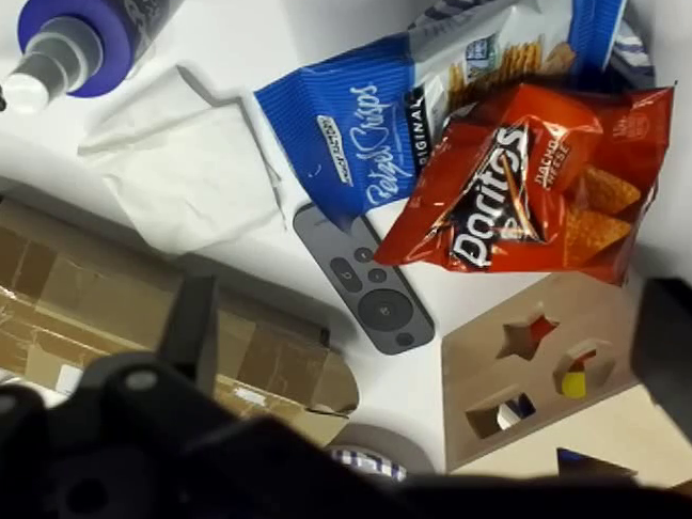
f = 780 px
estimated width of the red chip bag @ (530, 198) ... 4.7 inches
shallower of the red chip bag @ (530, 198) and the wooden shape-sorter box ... the red chip bag
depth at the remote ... 21.7 inches
